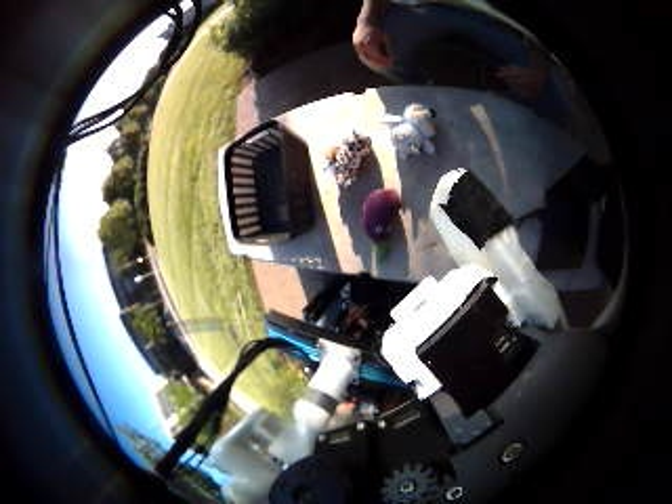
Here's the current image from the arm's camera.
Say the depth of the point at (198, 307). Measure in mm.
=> The point at (198, 307) sits about 3412 mm away.
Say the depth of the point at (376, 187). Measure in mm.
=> The point at (376, 187) sits about 421 mm away.
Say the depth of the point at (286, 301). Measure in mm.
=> The point at (286, 301) sits about 1584 mm away.
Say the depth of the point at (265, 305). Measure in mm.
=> The point at (265, 305) sits about 1788 mm away.
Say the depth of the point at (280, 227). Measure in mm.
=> The point at (280, 227) sits about 597 mm away.
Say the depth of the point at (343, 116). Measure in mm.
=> The point at (343, 116) sits about 392 mm away.
